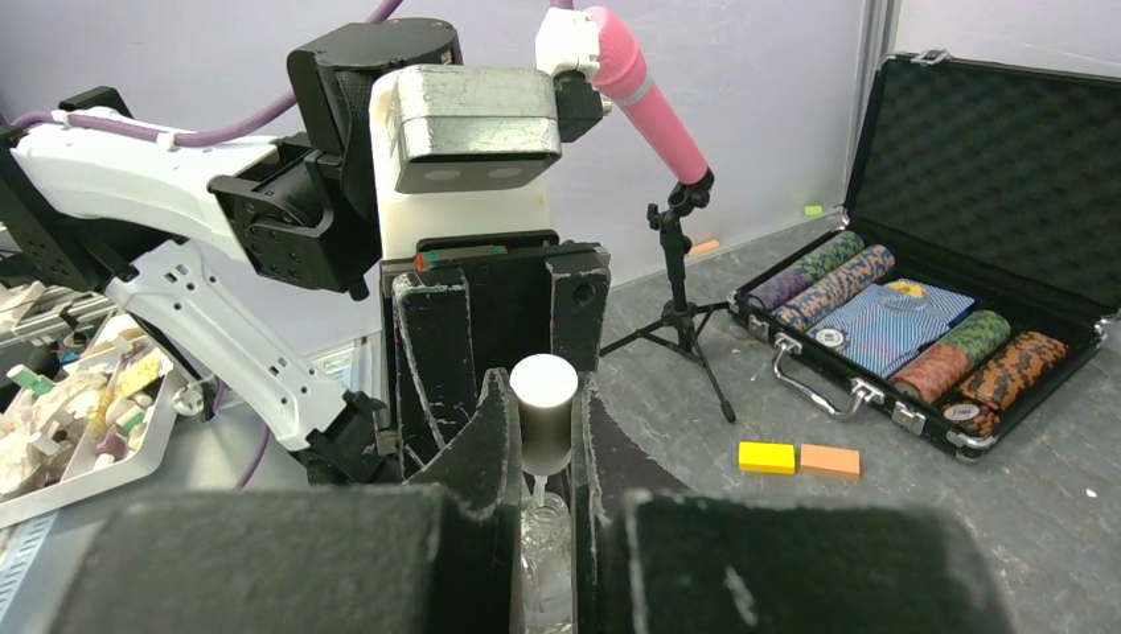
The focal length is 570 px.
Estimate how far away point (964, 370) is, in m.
0.539
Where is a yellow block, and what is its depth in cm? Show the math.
Pixel: (764, 456)
Edge pixels: (740, 456), (795, 459)
Size in the image = sqrt((795 - 740)^2 + (459 - 456)^2) = 55 px
True size ≈ 5.0 cm
Distance from the camera = focal length * true size / size in the image = 570 * 5.0 / 55 = 51.8 cm
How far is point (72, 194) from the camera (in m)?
0.360
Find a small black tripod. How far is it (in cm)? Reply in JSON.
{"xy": [690, 194], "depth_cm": 54.8}
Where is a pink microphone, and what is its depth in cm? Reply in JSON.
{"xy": [624, 82], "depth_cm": 42.6}
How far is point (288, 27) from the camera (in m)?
0.594
